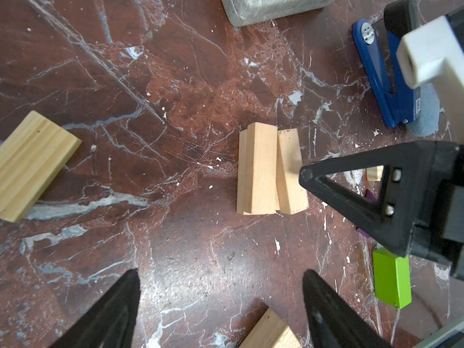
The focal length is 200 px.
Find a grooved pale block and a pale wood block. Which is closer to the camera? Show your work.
Grooved pale block: pixel (293, 199), depth ≈ 19.0 cm
Pale wood block: pixel (5, 187), depth ≈ 12.2 cm
Compare the depths: 12.2 < 19.0
Closer: pale wood block
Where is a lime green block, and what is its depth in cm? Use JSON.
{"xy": [391, 271], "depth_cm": 26.2}
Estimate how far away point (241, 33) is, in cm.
21.0
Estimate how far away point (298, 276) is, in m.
0.228
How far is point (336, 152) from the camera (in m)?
0.263
